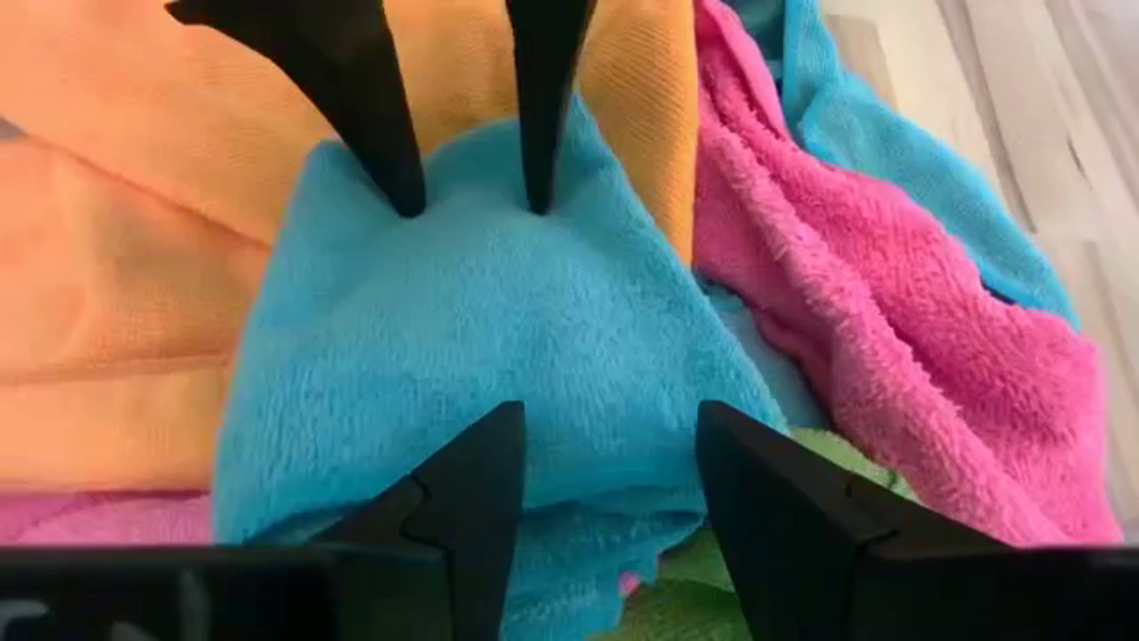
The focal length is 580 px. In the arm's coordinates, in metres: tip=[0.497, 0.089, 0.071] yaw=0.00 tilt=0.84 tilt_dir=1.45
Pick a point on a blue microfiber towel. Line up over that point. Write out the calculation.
Blue microfiber towel: pixel (465, 308)
Going straight down, the gripper lands at: (618, 424)
Offset right in the image ~ -0.031 m
Offset up in the image ~ 0.026 m
Image right, in the arm's axes = (cos(yaw), sin(yaw)) = (cos(0.00), sin(0.00)) = (1.000, 0.000)
Image up, in the arm's axes = (-sin(yaw), cos(yaw)) = (0.000, 1.000)
Move = offset right * image right + offset up * image up = -0.031 * (1.000, 0.000) + 0.026 * (0.000, 1.000) = (-0.031, 0.026) m
Goal = tip + move = (0.497, 0.089) + (-0.031, 0.026) = (0.466, 0.115) m
Distance to move = sqrt((-0.031)**2 + 0.026**2) = 0.040 m
Lined up before moving (within 0.02 m)? 0.040 >= 0.02, so no
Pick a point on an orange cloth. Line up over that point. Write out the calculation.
Orange cloth: pixel (180, 127)
Going straight down, the gripper lands at: (618, 424)
Offset right in the image ~ -0.133 m
Offset up in the image ~ 0.113 m
Image right, in the arm's axes = (cos(yaw), sin(yaw)) = (cos(0.00), sin(0.00)) = (1.000, 0.000)
Image up, in the arm's axes = (-sin(yaw), cos(yaw)) = (0.000, 1.000)
Move = offset right * image right + offset up * image up = -0.133 * (1.000, 0.000) + 0.113 * (0.000, 1.000) = (-0.133, 0.113) m
Goal = tip + move = (0.497, 0.089) + (-0.133, 0.113) = (0.364, 0.202) m
Distance to move = sqrt((-0.133)**2 + 0.113**2) = 0.175 m
Lined up before moving (within 0.02 m)? 0.175 >= 0.02, so no
